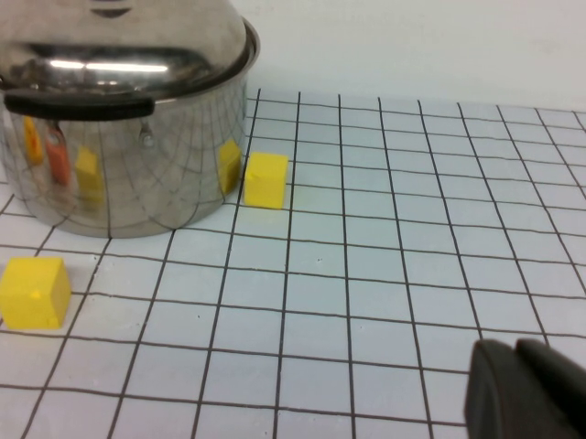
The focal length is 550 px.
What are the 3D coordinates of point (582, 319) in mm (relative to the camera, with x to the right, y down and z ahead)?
(232, 70, 446)

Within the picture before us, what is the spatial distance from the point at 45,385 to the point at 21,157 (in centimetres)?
16.9

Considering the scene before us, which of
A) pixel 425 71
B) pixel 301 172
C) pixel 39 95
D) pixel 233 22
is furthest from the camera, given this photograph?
pixel 425 71

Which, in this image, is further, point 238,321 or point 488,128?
point 488,128

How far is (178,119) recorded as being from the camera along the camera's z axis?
41.5 cm

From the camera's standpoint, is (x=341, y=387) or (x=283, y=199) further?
(x=283, y=199)

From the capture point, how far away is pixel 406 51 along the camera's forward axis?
26.90 inches

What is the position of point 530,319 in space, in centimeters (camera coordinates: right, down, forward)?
(18.8, 6.9, 43.9)

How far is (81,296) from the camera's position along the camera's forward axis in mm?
414

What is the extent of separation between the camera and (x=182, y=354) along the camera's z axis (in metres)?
0.382

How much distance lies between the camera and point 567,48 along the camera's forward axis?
0.679 meters

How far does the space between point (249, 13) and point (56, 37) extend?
0.326 metres

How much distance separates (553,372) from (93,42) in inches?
14.22

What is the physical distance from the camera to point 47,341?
380mm

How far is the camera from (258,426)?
34.5 cm

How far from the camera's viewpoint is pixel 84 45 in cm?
37.2

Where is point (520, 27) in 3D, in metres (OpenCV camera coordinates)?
(0.271, -0.241, 0.662)

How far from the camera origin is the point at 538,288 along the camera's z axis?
468 millimetres

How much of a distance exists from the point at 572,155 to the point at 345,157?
0.886 feet

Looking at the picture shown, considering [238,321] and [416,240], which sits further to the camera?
[416,240]

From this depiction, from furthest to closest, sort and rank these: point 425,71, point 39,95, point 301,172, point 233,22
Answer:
point 425,71
point 301,172
point 233,22
point 39,95

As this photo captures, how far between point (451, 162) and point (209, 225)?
0.922ft

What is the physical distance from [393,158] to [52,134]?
0.345m
